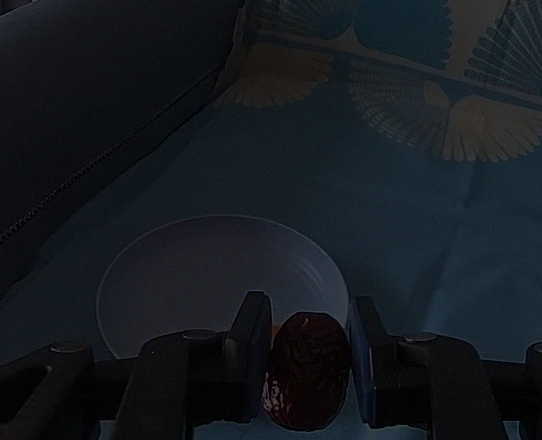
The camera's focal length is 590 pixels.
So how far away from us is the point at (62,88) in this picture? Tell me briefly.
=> Roughly 532 mm from the viewpoint.
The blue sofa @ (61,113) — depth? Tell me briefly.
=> 529 mm from the camera.
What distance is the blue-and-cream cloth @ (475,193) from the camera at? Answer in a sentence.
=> It's roughly 600 mm from the lens.
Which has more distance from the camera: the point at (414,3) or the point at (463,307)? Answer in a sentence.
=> It would be the point at (414,3).
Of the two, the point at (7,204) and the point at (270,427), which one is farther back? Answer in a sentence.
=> The point at (7,204) is farther.
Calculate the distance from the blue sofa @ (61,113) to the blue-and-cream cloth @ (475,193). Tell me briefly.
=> Close to 423 mm.
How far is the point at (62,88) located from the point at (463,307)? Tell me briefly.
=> About 413 mm apart.
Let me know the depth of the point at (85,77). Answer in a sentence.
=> That's 557 mm.
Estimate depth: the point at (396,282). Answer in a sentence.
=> The depth is 513 mm.
